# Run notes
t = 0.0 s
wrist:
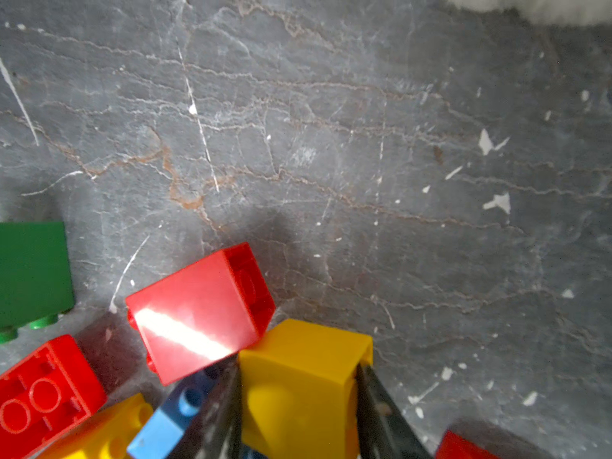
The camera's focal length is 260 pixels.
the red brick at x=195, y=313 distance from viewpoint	86 mm
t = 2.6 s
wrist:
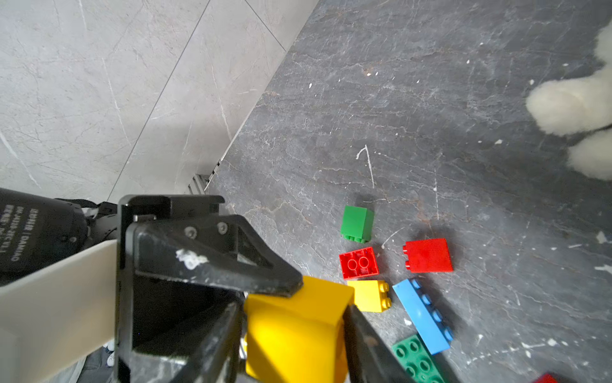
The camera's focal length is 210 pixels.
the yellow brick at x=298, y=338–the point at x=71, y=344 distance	108 mm
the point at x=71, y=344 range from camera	100 mm
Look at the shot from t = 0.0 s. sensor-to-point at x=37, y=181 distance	119 mm
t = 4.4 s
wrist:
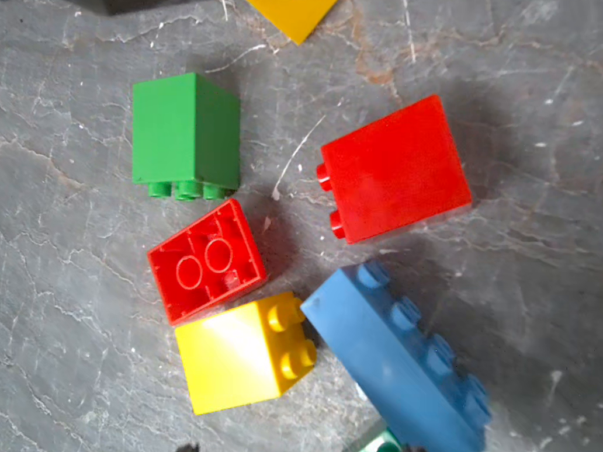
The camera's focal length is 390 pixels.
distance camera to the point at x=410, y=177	117 mm
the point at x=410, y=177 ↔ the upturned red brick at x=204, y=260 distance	89 mm
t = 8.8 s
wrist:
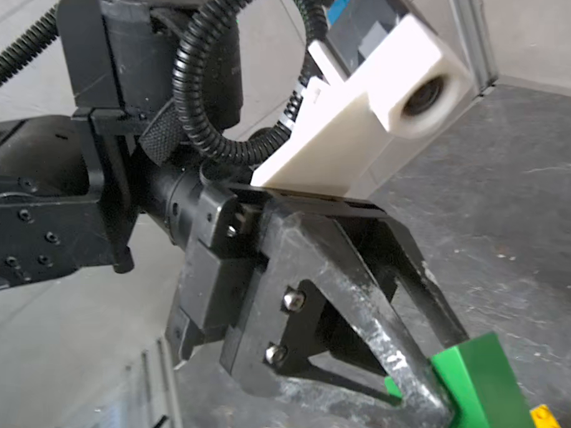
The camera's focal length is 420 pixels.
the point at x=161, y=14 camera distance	178 mm
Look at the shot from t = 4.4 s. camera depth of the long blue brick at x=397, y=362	116 mm
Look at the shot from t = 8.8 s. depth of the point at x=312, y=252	141 mm
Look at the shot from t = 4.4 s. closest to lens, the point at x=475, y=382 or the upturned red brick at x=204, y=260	The point at x=475, y=382
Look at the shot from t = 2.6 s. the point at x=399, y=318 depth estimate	257 mm
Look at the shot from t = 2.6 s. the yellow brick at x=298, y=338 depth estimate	81 mm
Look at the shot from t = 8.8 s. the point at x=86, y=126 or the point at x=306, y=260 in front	The point at x=306, y=260
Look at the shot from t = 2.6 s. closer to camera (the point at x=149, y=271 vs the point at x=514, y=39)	The point at x=149, y=271
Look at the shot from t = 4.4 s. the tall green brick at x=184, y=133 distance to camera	152 mm
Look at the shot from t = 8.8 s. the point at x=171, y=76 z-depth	187 mm
